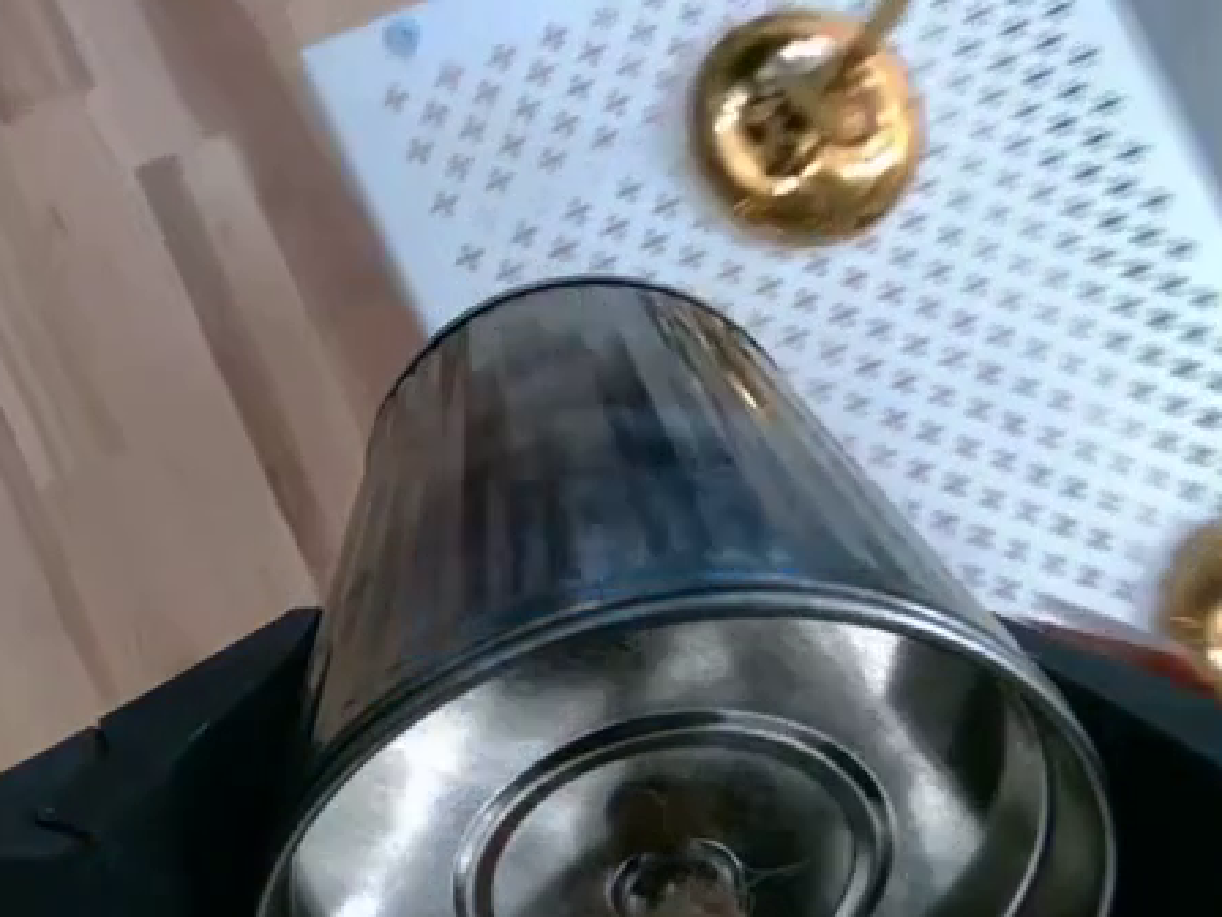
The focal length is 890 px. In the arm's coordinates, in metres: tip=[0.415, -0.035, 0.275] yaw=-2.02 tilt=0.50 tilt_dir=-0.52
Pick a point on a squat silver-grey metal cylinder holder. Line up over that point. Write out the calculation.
Squat silver-grey metal cylinder holder: at (669, 683)
Spot straight below the gripper: (662, 643)
Error right in the image ≈ -0.004 m
Error up in the image ≈ -0.002 m
Image right, in the arm's axes = (cos(yaw), sin(yaw)) = (cos(-2.02), sin(-2.02)) = (-0.434, -0.901)
Image up, in the arm's axes = (-sin(yaw), cos(yaw)) = (0.901, -0.434)
Move = error right × image right + error up × image up = -0.004 × (-0.434, -0.901) + (-0.002) × (0.901, -0.434) = (0.000, 0.004) m
New position = tip + move = (0.415, -0.035) + (0.000, 0.004) = (0.415, -0.031) m
Length of the move = √(0.000² + 0.004²) = 0.004 m
Already lined up (within 0.02 m)? 0.004 < 0.02, so yes
